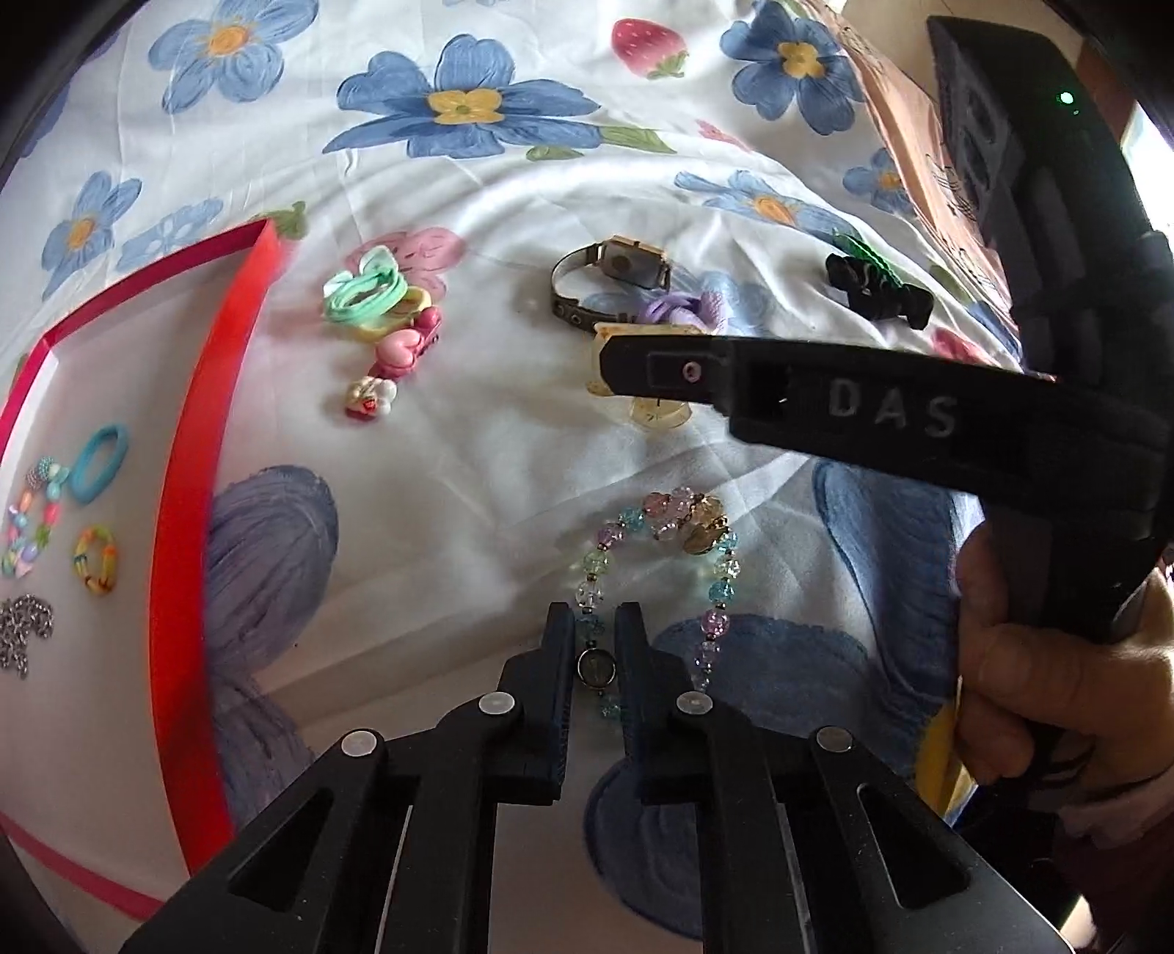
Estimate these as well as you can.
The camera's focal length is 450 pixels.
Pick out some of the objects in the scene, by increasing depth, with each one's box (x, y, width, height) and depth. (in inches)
1. beaded bracelet: [575, 487, 166, 231], 5.4 in
2. pink hair clip: [368, 307, 74, 74], 6.0 in
3. mint green hair tie: [324, 246, 84, 80], 7.1 in
4. black wristwatch: [550, 236, 121, 96], 8.1 in
5. black hair clip: [825, 233, 110, 97], 9.2 in

